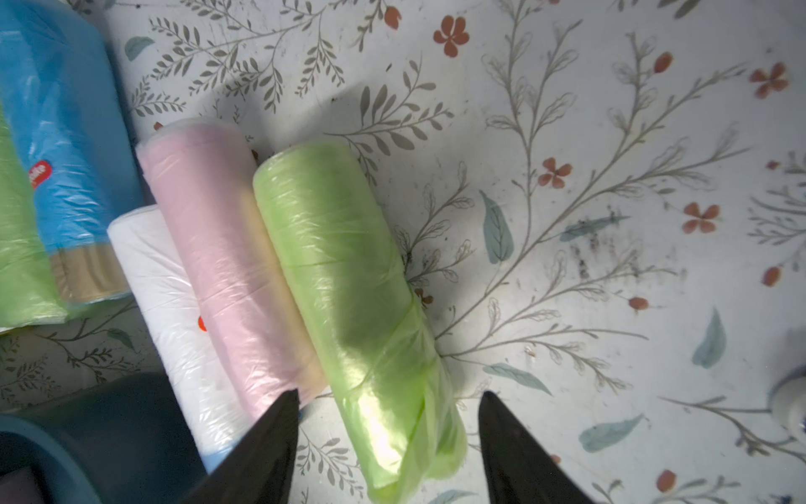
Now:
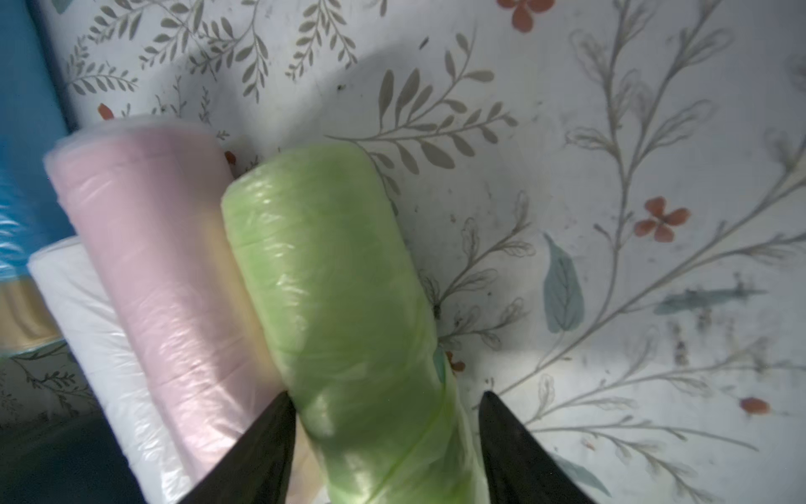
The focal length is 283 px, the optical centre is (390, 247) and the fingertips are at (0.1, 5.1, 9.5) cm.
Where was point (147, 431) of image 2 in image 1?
[191, 353]
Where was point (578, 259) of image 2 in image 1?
[504, 206]
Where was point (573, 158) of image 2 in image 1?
[492, 136]
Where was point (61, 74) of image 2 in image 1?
[127, 103]
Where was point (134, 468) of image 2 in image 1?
[177, 388]
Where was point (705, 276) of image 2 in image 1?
[589, 210]
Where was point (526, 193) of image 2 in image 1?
[464, 162]
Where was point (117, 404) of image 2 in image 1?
[168, 332]
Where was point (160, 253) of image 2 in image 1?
[212, 204]
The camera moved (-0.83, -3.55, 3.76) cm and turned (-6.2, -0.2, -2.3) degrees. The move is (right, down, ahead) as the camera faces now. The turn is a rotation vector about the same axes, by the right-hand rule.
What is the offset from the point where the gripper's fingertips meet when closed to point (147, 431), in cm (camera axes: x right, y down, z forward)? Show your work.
Match in image 1: (191, 353)
Lens distortion: small
With the camera's turn undone = (191, 353) rotated by (6.2, 0.2, 2.3) degrees = (195, 311)
Shift in y = 311 - 431 = -120 px
Pixels from centre = 311 - 247 = 64 px
Depth = (focal length * move down - pixels from centre * move ahead) / shift = (283 * (-3.55) - 64 * 3.76) / (-120) = (-1004.65 - 240.64) / (-120) = -1245.29 / (-120) = 10.4 cm
Right of the camera: about -9.0 cm
Down from the camera: about 6.4 cm
Offset = (right, down, depth) - fingertips = (-9.0, 6.4, 10.4) - (0.1, 5.1, 9.5) = (-9.1, 1.3, 0.9) cm
If I closed now, would that point be between the fingertips? no
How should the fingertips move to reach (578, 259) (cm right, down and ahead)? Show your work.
Match in image 1: (504, 206)
Lens distortion: small
With the camera's turn undone = (504, 206) rotated by (6.2, 0.2, 2.3) degrees = (510, 179)
Shift in y = 179 - 259 = -80 px
Pixels from centre = 179 - 247 = -68 px
Depth = (focal length * move down - pixels from centre * move ahead) / shift = (283 * (-3.55) - (-68) * 3.76) / (-80) = (-1004.65 - (-255.68)) / (-80) = -748.97 / (-80) = 9.4 cm
Right of the camera = (x - centre x) * depth / focal length = (578 - 390) * 9.4 / 283 = 6.2 cm
Down from the camera = (y - centre y) * depth / focal length = (259 - 247) * 9.4 / 283 = 0.4 cm
Offset = (right, down, depth) - fingertips = (6.2, 0.4, 9.4) - (0.1, 5.1, 9.5) = (6.1, -4.7, -0.1) cm
If I closed now, would that point be between the fingertips? no
